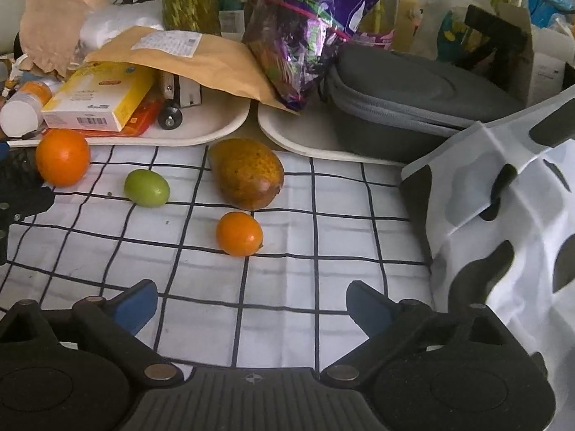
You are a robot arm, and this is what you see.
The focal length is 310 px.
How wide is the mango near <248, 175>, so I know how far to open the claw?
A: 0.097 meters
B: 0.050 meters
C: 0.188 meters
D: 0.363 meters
B
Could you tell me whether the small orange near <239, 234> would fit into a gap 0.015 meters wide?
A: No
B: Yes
A
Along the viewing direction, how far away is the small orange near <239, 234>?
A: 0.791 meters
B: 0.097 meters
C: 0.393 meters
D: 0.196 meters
D
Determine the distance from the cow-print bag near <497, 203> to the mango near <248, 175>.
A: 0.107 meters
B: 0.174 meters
B
